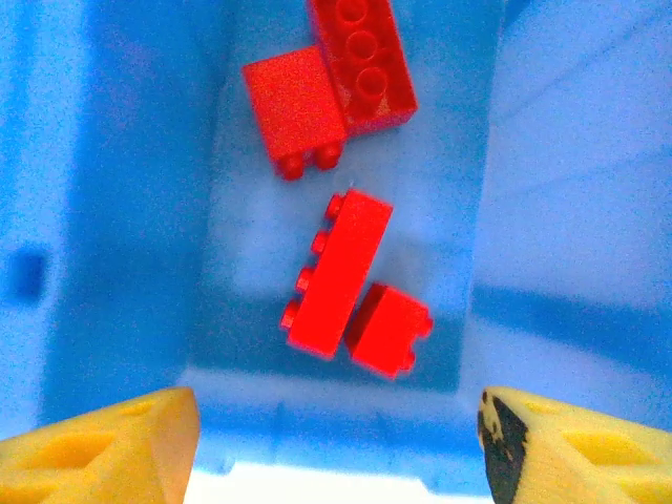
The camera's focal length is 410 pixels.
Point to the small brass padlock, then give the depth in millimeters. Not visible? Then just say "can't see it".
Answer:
can't see it
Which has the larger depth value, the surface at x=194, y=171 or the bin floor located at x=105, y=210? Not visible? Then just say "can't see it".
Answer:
The surface at x=194, y=171.
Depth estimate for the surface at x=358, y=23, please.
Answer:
Approx. 168 mm.
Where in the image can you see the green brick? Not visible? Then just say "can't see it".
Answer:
can't see it
